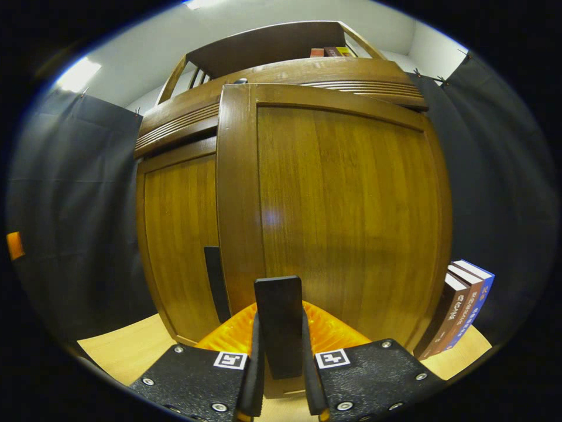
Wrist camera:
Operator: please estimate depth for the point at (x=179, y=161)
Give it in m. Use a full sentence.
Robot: From the viewpoint of this photo, the point at (x=179, y=161) is 0.290m away.
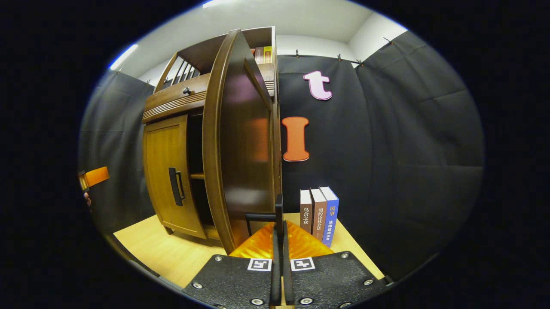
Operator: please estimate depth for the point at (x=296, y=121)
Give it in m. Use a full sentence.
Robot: From the viewpoint of this photo, the point at (x=296, y=121) is 0.847m away.
